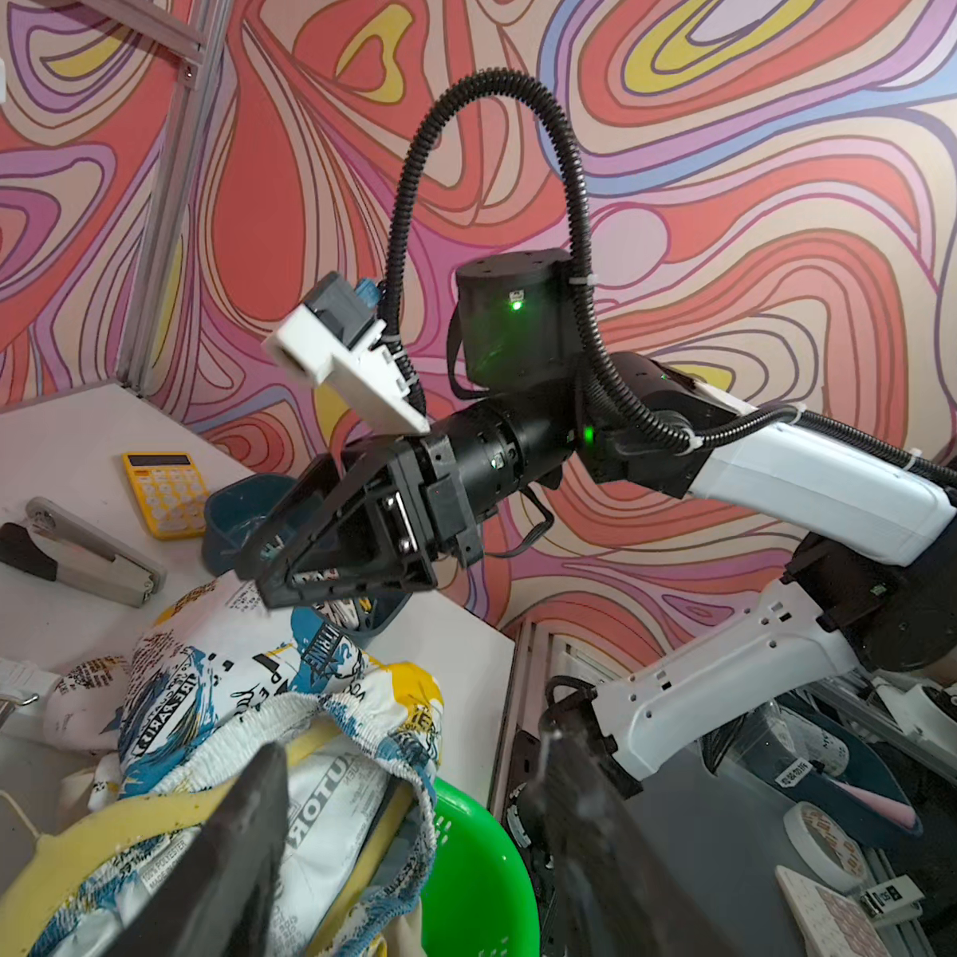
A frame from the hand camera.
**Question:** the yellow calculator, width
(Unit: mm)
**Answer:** 84

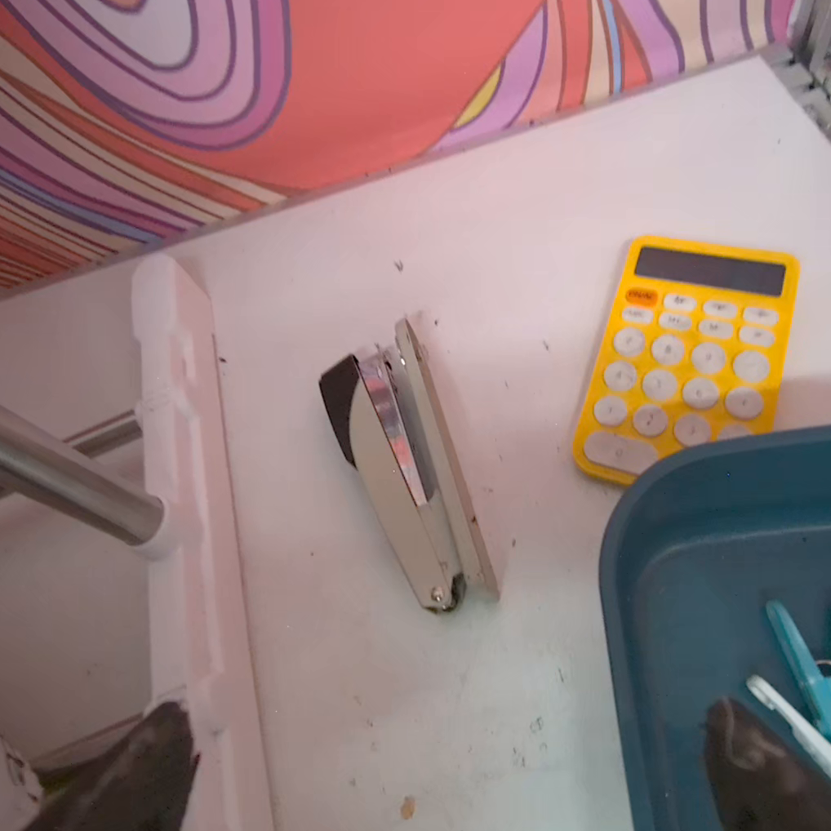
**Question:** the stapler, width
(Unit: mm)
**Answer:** 50

